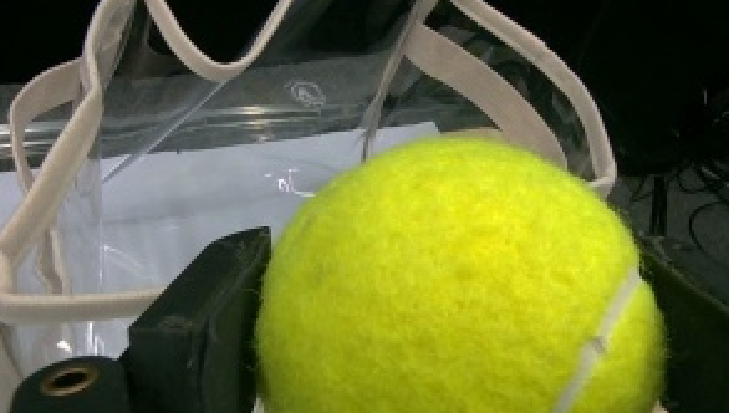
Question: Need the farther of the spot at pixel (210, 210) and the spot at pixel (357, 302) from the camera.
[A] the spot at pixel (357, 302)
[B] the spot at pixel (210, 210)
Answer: B

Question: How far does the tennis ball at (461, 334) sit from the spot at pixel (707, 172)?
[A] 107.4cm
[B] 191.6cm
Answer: B

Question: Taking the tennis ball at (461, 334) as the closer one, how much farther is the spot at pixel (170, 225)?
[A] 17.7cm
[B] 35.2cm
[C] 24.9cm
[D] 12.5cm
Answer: B

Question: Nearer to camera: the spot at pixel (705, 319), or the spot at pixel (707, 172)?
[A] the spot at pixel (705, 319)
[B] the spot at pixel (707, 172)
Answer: A

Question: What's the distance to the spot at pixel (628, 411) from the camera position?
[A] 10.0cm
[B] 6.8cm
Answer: B

